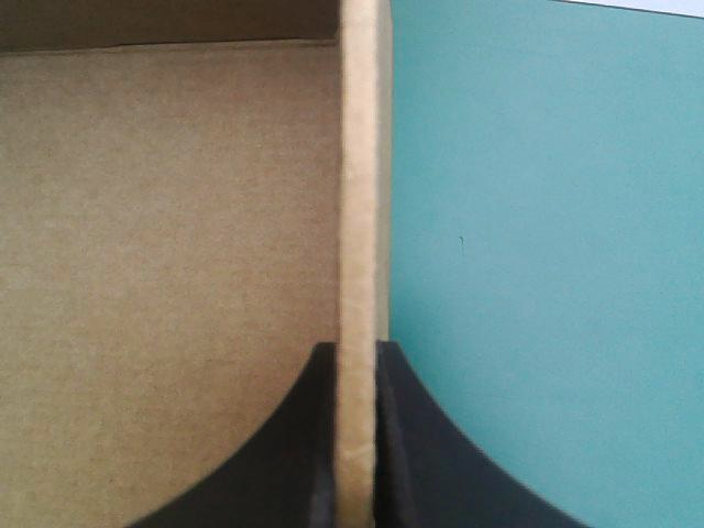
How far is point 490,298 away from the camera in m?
0.372

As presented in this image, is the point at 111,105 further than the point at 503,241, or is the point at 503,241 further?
the point at 503,241

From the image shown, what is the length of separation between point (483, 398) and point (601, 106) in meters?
0.224

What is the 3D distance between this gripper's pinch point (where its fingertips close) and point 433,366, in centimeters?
25.3

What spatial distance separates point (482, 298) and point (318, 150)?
233mm

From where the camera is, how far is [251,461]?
0.242 feet

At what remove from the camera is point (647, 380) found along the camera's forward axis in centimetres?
33.9

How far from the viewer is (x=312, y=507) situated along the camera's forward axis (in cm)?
6.2

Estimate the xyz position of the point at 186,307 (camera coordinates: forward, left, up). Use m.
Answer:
(0.176, 0.053, -0.022)

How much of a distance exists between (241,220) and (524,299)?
0.250m

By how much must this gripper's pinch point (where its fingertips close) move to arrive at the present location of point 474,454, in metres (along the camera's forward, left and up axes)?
(-0.045, -0.016, 0.002)

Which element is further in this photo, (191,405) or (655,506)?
(655,506)

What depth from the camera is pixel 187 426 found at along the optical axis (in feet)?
0.568

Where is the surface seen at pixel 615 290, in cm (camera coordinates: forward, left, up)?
(35.9, -17.3, -3.4)

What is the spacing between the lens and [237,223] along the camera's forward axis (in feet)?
0.575

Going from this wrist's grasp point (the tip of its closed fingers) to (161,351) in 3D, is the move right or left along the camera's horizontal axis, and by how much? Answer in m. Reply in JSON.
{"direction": "left", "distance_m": 0.062}

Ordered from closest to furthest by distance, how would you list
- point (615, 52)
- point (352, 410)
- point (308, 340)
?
point (352, 410), point (308, 340), point (615, 52)

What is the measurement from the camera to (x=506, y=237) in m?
0.383

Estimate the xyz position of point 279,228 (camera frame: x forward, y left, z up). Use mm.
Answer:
(174, 23, 3)

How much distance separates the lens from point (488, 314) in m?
0.369

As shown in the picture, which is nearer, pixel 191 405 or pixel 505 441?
pixel 191 405

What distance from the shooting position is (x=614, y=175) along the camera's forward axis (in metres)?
0.380

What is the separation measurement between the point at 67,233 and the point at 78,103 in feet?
0.143

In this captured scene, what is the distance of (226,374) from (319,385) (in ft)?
0.278

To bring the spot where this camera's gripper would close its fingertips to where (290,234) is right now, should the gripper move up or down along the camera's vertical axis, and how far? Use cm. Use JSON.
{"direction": "up", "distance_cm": 3.3}

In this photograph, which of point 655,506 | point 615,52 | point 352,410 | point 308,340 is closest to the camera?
point 352,410

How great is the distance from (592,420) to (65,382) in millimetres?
296
